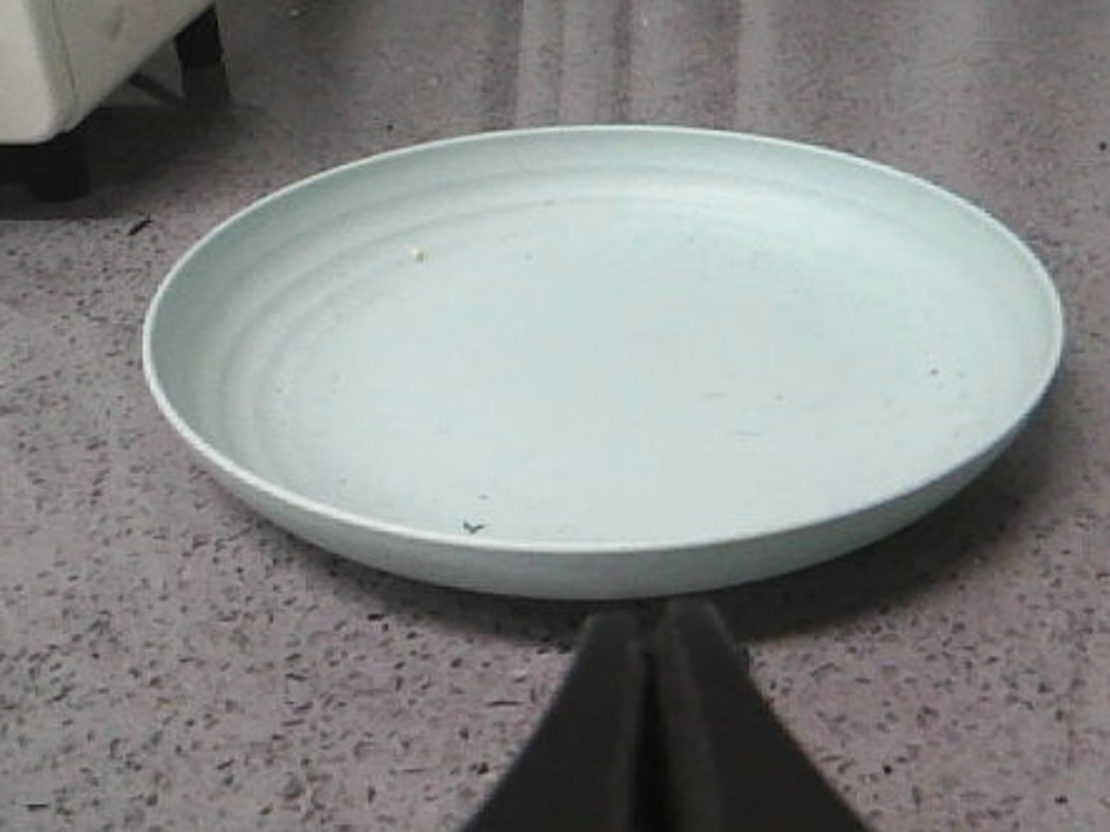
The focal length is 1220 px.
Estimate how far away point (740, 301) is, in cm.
32.2
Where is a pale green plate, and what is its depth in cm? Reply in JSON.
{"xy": [572, 362], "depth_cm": 29.6}
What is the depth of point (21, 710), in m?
0.204
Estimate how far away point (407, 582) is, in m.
0.232
